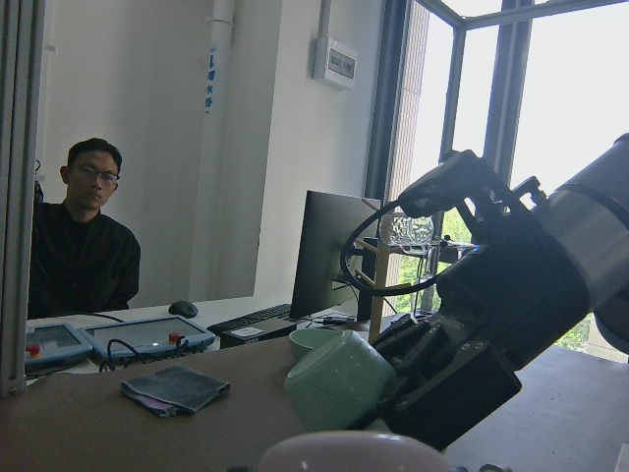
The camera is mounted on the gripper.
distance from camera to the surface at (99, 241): 1.77 metres.
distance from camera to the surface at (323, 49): 2.76 metres.
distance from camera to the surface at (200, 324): 1.44 metres.
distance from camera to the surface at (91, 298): 1.69 metres.
